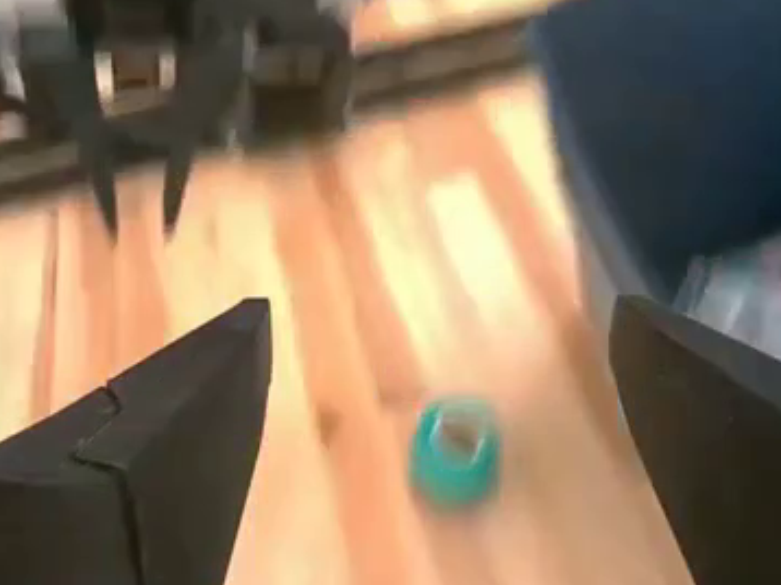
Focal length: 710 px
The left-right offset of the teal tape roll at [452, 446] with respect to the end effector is 3.3 centimetres to the right.
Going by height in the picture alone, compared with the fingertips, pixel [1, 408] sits lower.
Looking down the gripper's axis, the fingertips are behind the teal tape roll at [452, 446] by 23.9 centimetres.
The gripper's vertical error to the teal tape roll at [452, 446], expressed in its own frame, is 21.9 centimetres down.
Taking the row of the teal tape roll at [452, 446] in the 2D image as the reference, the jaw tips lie above it.
